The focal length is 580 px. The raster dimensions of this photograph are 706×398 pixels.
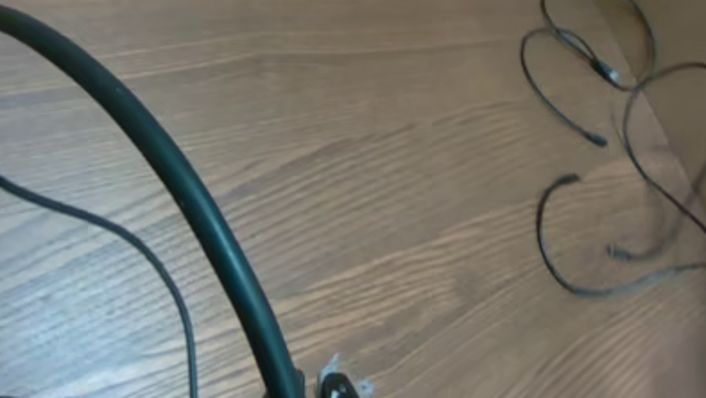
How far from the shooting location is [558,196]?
729 mm

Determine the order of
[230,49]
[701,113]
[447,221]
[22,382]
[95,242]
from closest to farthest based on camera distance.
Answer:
[22,382], [95,242], [230,49], [447,221], [701,113]

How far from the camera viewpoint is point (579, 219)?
2.411ft

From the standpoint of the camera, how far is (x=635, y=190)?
2.710ft

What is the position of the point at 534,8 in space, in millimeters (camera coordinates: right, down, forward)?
(261, -276, 852)

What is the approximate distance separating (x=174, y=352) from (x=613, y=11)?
862mm

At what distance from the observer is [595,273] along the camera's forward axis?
716 millimetres

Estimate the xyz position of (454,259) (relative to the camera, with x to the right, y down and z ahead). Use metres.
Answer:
(0.102, 0.061, 0.601)

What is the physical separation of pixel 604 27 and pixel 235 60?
0.666m

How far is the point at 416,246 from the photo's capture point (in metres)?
0.578

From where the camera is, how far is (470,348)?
0.570 metres

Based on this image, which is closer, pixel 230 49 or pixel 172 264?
pixel 172 264

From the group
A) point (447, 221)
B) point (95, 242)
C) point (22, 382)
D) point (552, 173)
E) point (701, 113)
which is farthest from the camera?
point (701, 113)

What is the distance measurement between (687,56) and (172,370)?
85.1 cm

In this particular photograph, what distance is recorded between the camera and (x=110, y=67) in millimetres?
466

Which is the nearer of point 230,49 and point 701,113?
point 230,49

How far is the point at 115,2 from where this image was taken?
48.9cm

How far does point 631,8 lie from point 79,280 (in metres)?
0.892

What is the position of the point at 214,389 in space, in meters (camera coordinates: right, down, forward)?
(-0.103, 0.141, 0.426)

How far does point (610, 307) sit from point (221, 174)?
1.616ft

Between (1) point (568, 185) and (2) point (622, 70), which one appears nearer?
(1) point (568, 185)

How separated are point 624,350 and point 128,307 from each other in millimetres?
563

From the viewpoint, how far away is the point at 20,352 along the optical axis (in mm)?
366
